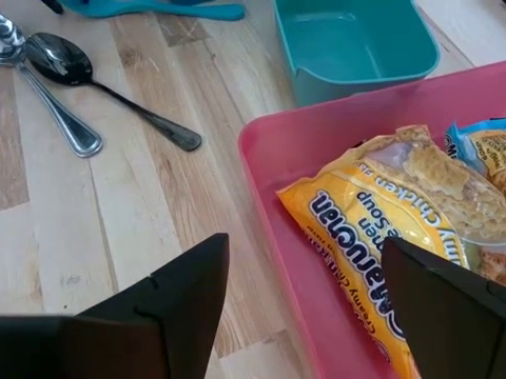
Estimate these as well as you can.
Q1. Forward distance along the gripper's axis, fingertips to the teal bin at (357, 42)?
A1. 25.9 centimeters.

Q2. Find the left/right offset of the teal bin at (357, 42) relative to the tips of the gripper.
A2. 6.7 centimeters to the right.

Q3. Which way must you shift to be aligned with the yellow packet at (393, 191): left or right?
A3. Right.

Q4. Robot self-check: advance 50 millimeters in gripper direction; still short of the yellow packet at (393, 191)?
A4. Yes.

